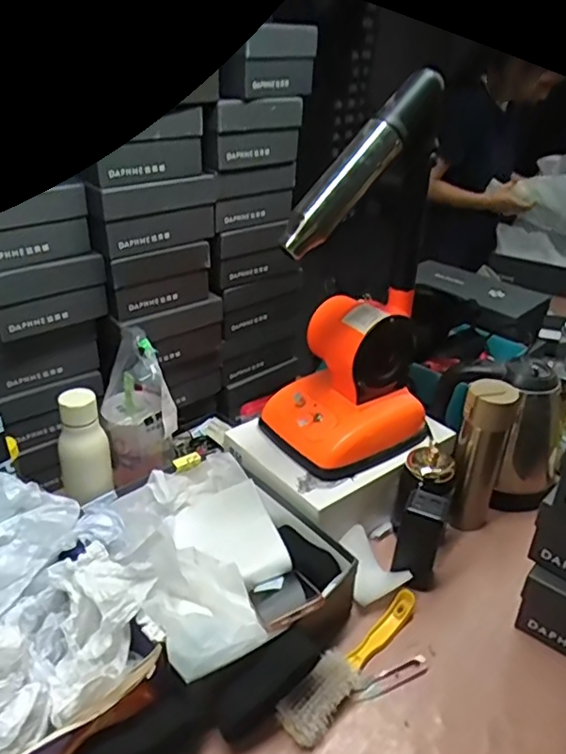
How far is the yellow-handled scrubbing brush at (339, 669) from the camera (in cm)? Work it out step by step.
Edges: (415, 596), (288, 734)
Real size across the view ≈ 22.2 cm
Size in the image = √((415 − 288)² + (734 − 596)²) = 188 px
Focal length ≈ 610 px
Distance from the camera = focal length × real size ÷ size in the image = 610 × 22.2 ÷ 188 = 72.0 cm
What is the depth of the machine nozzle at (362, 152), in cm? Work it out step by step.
Edges: (442, 79), (283, 249)
Real size across the view ≈ 27.9 cm
Size in the image = √((442 − 283)² + (249 − 79)²) = 233 px
Distance from the camera = focal length × real size ÷ size in the image = 610 × 27.9 ÷ 233 = 73.0 cm
